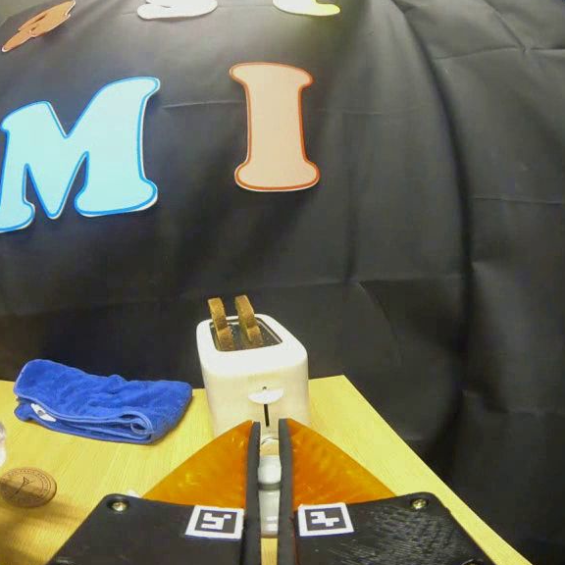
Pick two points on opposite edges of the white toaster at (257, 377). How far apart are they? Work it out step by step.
Real size ≈ 12.1 cm
Edge pixels: (204, 384), (307, 372)
Size in the image = sqrt((307 - 204)^2 + (384 - 372)^2) = 104 px
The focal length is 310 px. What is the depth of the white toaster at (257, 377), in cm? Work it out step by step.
Distance from the camera = focal length * real size / size in the image = 310 * 12.1 / 104 = 36.1 cm
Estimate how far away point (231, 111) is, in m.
0.492
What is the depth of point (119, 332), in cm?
53.3
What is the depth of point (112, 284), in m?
0.510
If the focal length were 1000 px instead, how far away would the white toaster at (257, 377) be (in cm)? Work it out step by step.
Distance from the camera = focal length * real size / size in the image = 1000 * 12.1 / 104 = 116.3 cm
